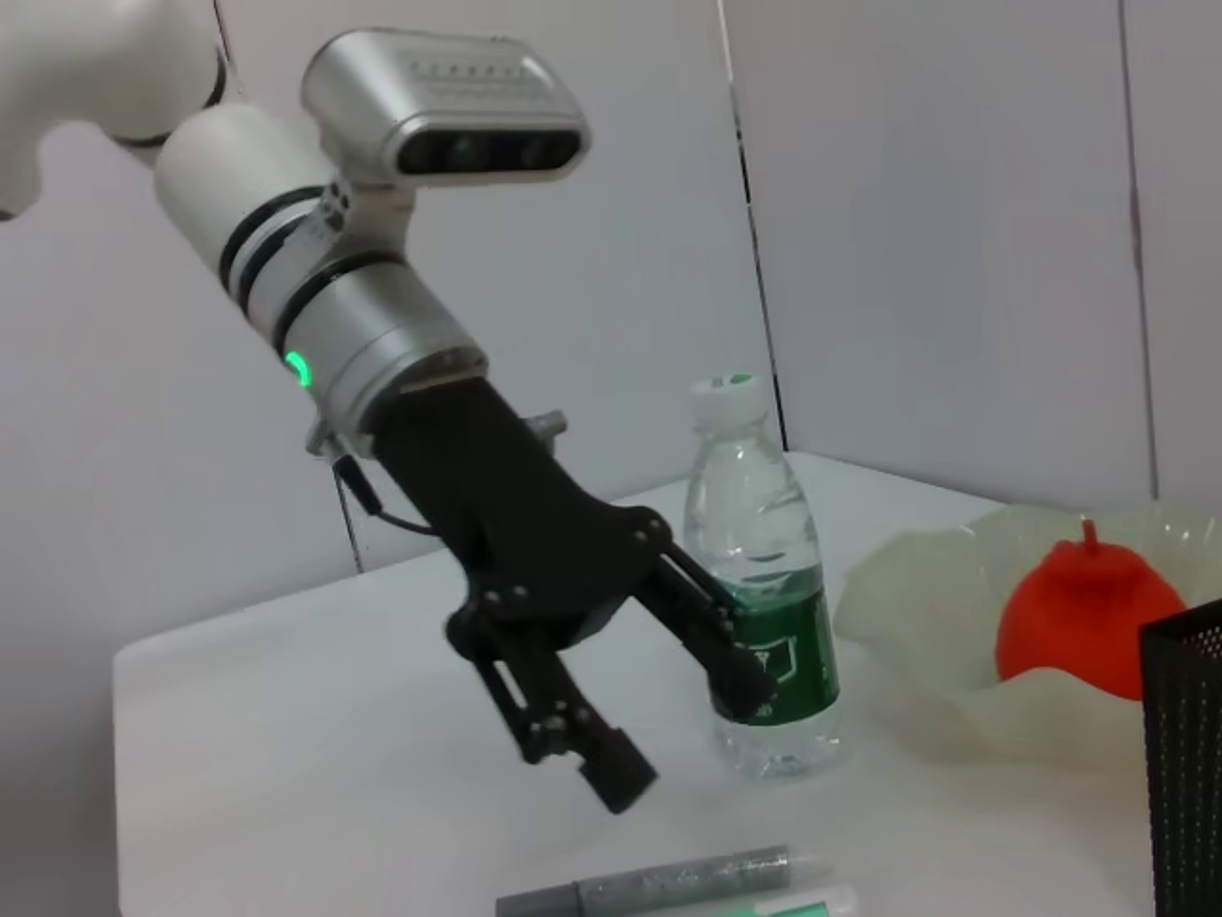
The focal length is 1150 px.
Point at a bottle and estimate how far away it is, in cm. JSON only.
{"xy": [749, 526], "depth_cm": 49.2}
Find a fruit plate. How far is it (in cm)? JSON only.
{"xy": [923, 602], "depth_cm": 59.8}
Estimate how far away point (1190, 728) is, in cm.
34.3
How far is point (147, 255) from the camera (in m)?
0.845
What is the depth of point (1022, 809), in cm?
46.5
